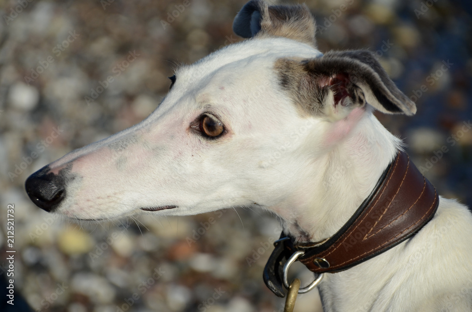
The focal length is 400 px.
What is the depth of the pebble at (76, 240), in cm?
409.8
